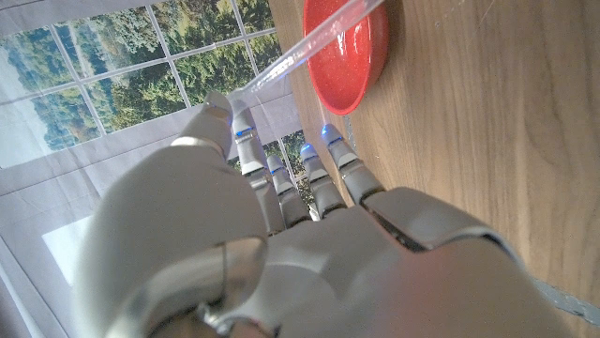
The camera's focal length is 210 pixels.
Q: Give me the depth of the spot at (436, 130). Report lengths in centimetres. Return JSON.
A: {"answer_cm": 22.6}
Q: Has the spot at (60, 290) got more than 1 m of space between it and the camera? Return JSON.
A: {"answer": false}
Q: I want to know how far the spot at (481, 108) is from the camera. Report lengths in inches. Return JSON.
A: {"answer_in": 7.1}
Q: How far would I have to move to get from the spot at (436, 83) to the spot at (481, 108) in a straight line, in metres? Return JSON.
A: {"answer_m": 0.047}
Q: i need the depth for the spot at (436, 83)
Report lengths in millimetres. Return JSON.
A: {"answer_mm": 210}
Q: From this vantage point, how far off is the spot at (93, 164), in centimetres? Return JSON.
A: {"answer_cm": 49.0}
